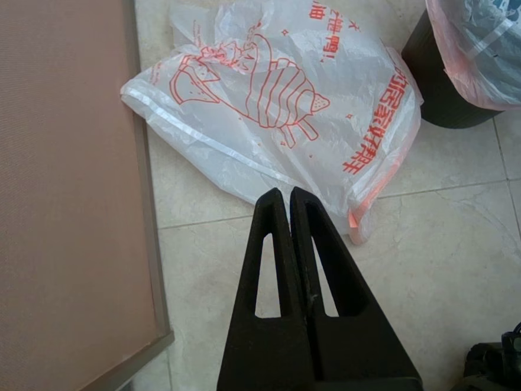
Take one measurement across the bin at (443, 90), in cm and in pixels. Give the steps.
Physical size ≈ 18.0 cm
Endpoints: (407, 42), (470, 127)
Size in the image = √((470 − 407)² + (127 − 42)²) = 106 px
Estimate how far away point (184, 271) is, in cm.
66.3
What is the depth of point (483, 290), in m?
0.649
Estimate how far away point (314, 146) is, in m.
0.609
